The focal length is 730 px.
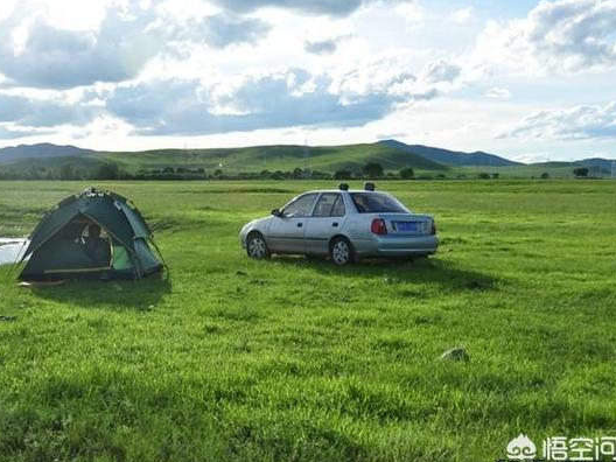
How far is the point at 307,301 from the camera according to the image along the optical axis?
12.2 meters

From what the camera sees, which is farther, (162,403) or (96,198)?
(96,198)

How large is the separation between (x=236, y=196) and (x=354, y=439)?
63639mm

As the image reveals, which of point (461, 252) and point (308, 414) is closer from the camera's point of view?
point (308, 414)

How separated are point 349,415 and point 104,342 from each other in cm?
392

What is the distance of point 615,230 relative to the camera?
29.2m

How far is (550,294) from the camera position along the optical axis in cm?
1292

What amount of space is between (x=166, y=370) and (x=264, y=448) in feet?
7.35

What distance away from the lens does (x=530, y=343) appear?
9.01 meters

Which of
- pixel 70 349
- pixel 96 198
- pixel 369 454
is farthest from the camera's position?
pixel 96 198

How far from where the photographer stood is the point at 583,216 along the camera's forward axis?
3870 centimetres

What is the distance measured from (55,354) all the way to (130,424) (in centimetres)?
265

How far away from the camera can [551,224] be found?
107ft

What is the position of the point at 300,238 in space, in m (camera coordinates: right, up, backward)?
(-0.19, -0.18, -17.82)

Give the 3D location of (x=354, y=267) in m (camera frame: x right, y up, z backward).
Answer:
(1.03, -0.83, -16.51)

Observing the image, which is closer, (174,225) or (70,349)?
(70,349)

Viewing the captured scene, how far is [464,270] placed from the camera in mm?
16295

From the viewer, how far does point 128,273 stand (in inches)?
618

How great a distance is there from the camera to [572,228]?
1198 inches

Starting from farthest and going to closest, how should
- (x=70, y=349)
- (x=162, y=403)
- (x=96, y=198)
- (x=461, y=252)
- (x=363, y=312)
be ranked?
(x=461, y=252)
(x=96, y=198)
(x=363, y=312)
(x=70, y=349)
(x=162, y=403)

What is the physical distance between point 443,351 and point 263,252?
10.9 m

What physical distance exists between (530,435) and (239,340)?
4156 millimetres

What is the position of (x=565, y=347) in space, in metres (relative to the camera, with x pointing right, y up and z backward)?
(3.11, -1.40, -8.95)
